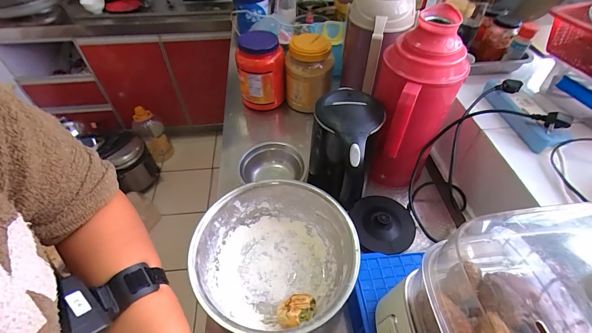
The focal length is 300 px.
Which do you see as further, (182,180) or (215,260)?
(182,180)

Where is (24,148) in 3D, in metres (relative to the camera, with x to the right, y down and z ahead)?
(-0.228, -0.015, 0.250)

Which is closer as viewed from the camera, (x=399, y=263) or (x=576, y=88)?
(x=399, y=263)

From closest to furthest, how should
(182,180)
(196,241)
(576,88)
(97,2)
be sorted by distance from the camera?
(196,241), (576,88), (97,2), (182,180)

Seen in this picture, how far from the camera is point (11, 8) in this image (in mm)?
1273

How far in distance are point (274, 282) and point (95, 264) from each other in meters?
0.345

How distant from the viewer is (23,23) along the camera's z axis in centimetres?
131.9

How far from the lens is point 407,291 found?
0.385m

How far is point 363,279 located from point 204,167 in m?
1.582

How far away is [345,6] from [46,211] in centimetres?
109.5

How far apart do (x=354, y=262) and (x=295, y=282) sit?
148mm

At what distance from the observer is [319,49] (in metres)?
0.829

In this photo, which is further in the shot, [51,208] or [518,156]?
[518,156]

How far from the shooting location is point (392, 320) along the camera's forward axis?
395mm

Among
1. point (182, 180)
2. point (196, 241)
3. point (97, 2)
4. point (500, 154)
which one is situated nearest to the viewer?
point (196, 241)

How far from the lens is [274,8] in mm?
1220

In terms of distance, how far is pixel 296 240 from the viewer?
0.649 meters

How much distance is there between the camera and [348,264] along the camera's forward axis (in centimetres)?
53.7

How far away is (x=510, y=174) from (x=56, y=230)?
738 mm

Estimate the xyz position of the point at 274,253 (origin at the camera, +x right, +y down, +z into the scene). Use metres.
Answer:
(-0.046, 0.184, 0.632)

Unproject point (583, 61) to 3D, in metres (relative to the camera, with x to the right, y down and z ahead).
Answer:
(0.570, -0.208, 0.589)

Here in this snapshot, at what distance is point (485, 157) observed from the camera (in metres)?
0.615

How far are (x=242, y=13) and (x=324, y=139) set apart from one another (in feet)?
2.518
